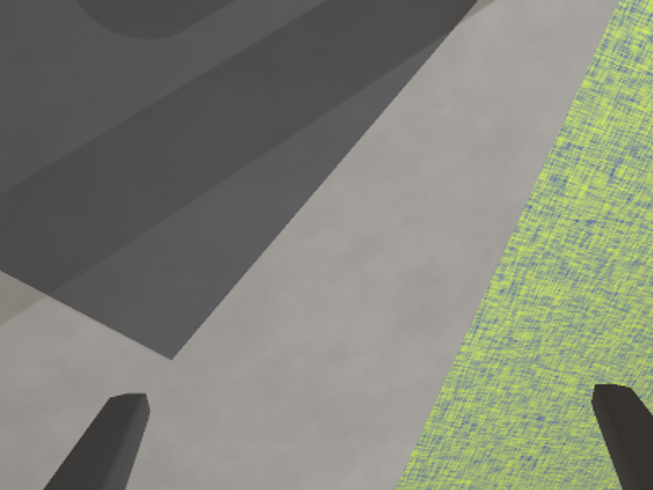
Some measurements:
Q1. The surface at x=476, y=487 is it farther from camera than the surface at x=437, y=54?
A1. Yes

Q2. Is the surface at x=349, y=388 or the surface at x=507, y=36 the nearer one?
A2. surface at x=507, y=36

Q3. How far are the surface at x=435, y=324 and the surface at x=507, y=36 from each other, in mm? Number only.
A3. 244

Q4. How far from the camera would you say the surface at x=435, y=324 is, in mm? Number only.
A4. 595

